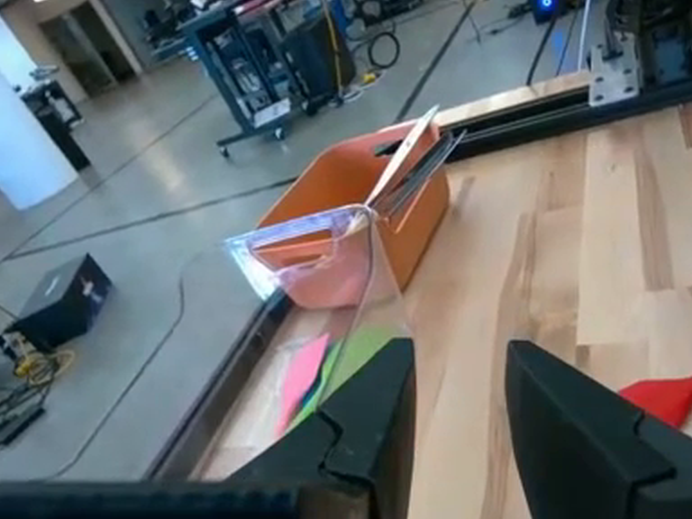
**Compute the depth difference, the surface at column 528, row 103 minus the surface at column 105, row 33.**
-15.8 feet.

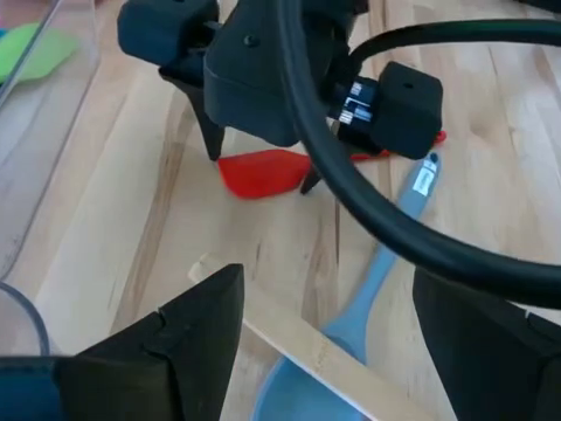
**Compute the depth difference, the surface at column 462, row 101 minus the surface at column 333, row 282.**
0.4 feet.

